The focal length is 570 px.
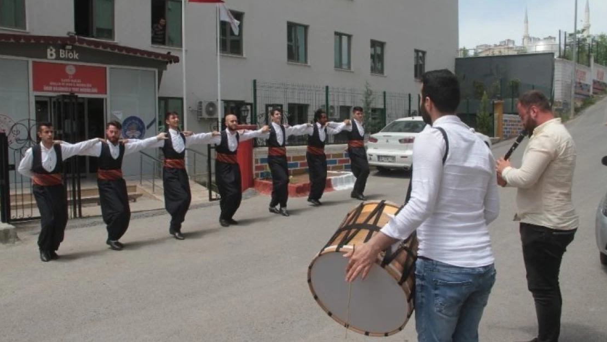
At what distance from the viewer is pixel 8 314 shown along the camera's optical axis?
5.10m

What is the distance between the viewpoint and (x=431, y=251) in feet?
8.47

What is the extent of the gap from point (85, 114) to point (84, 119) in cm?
13

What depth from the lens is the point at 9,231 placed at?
7.88 metres

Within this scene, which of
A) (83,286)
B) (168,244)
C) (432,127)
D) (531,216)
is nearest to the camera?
(432,127)

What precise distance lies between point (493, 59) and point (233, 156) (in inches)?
1014

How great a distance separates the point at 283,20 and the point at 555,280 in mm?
17813

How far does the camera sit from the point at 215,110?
57.4ft

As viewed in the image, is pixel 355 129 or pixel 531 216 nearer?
pixel 531 216

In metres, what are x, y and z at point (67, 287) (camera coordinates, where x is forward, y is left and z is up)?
(5.91, 2.46, -1.21)

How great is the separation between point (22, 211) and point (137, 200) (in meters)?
2.74

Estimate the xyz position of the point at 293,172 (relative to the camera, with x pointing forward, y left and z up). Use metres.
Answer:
(14.30, 0.26, -0.03)

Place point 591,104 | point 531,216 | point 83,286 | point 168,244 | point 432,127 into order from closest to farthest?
point 432,127 → point 531,216 → point 83,286 → point 168,244 → point 591,104

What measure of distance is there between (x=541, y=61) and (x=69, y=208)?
89.7 feet

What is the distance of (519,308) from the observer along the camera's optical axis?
16.5 feet

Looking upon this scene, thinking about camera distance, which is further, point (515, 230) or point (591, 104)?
point (591, 104)

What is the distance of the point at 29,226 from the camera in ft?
29.4

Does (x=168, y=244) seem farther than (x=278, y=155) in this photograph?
No

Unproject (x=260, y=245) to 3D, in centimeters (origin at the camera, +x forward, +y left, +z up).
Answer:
(768, 58, -101)

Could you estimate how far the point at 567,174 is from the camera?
3.78m

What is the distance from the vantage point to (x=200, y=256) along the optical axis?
7123 millimetres

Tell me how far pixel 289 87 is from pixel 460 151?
1817 cm

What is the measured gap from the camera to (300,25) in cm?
2123
